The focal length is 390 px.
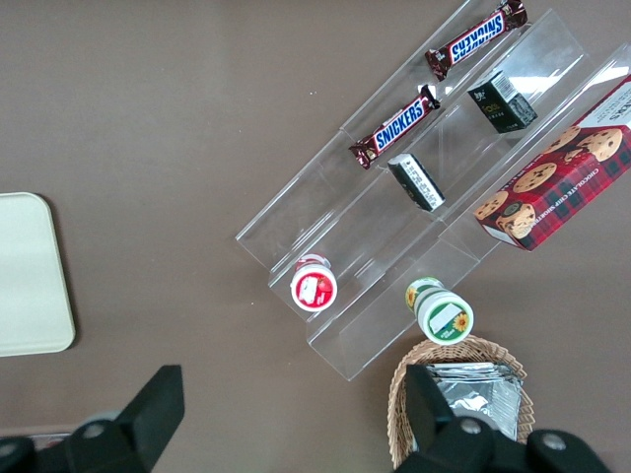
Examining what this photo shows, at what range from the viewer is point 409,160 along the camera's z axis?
0.433 meters

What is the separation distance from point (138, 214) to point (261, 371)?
315 millimetres

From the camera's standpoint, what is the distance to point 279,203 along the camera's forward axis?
594 mm

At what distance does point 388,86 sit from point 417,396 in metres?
0.526

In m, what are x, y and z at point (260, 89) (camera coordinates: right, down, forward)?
(-0.088, -0.210, 0.569)

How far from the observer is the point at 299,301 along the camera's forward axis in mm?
419

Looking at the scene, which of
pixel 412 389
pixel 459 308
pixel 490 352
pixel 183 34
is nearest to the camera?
pixel 412 389

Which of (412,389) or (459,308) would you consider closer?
(412,389)

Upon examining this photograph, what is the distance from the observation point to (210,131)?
57.6 cm

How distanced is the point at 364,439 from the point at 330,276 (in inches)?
15.38

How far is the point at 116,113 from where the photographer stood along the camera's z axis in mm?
568

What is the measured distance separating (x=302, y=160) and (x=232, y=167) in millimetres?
105

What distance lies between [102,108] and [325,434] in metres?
0.615

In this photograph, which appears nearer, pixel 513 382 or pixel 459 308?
pixel 459 308

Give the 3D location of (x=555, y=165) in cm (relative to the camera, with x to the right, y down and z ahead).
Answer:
(22.3, -6.6, 37.6)

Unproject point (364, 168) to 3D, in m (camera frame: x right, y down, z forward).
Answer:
(0.058, -0.090, 0.536)

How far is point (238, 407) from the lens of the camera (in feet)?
2.120

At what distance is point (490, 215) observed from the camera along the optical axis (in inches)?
15.83

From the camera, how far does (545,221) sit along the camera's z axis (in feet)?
1.156

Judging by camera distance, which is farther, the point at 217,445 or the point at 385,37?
the point at 217,445

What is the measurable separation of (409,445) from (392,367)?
0.122m

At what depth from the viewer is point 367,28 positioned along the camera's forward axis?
56.2 centimetres

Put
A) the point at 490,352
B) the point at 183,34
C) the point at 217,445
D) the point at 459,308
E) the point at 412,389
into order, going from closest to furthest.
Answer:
the point at 412,389
the point at 459,308
the point at 183,34
the point at 490,352
the point at 217,445
